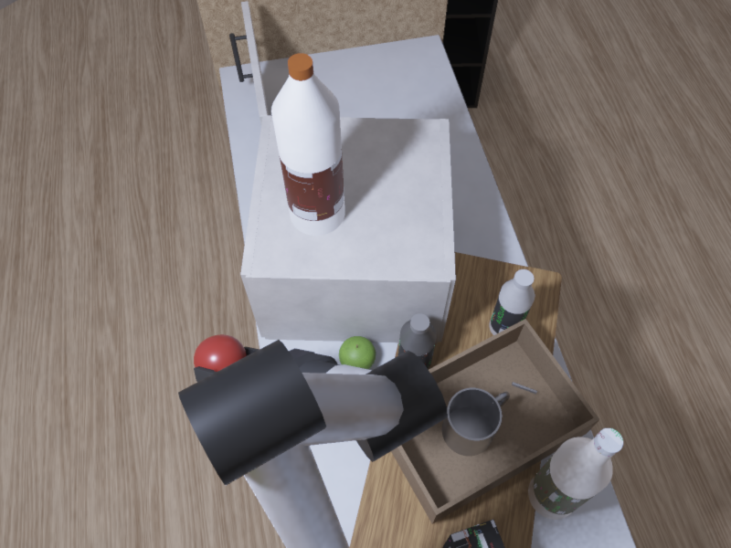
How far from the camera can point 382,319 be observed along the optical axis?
3.715 feet

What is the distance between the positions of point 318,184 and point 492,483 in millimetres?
516

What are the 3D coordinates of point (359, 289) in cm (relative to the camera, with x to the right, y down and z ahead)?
(-0.9, 2.3, 104.4)

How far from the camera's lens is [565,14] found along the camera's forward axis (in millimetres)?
2545

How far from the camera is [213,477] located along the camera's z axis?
1.698 metres

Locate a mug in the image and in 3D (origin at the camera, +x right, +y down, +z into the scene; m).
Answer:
(472, 420), at (0.179, 0.245, 1.134)

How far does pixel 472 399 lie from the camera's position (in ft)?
3.643

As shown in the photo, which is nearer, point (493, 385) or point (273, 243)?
point (273, 243)

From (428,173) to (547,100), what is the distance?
138.7 centimetres

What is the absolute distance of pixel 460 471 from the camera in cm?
109.6

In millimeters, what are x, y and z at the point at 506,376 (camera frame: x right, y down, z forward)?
(244, 178, 1177)

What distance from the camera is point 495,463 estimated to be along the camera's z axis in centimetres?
110.2

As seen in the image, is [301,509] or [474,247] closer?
[301,509]

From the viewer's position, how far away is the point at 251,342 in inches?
74.08

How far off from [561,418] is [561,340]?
774 mm

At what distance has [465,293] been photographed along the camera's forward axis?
4.140ft

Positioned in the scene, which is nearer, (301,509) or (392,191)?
(301,509)

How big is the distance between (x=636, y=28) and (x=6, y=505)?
8.296ft
